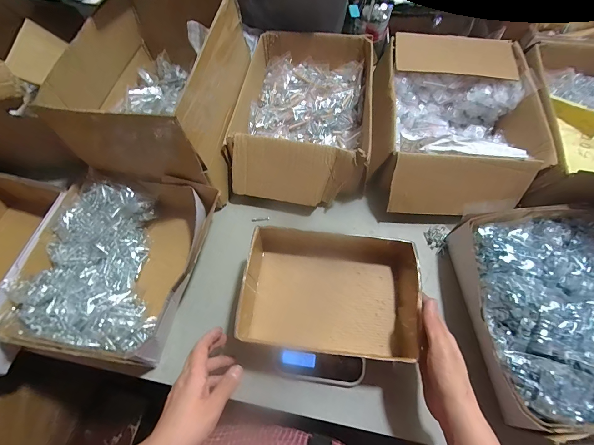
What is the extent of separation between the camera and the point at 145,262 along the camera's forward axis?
0.551 metres

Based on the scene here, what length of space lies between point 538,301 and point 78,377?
936 millimetres

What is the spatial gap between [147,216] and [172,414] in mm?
354

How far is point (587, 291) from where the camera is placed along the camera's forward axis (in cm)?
40.3

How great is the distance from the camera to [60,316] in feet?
1.461

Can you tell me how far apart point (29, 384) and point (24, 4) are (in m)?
0.706

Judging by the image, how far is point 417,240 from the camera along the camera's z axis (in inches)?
22.24

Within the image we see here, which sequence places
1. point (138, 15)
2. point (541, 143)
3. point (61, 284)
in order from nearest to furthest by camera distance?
point (61, 284) < point (541, 143) < point (138, 15)

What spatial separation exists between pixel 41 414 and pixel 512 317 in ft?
2.887

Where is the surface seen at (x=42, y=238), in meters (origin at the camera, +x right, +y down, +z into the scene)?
(-0.413, 0.026, 0.484)

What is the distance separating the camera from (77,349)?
1.351ft

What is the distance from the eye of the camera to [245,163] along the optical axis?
1.815ft

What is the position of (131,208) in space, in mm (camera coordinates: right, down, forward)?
(-292, -25, 524)

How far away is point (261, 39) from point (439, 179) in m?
0.467

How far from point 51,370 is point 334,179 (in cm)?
73.2

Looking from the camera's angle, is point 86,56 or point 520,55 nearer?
point 86,56

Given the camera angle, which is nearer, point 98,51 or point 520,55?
point 98,51

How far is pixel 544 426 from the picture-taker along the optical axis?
0.365 meters

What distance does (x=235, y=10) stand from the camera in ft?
1.721

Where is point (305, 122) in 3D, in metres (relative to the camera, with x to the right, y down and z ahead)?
(0.020, -0.220, 0.658)

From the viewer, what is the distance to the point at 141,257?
549mm

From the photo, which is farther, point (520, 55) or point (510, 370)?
point (520, 55)

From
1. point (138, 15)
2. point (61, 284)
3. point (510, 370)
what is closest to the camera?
point (510, 370)
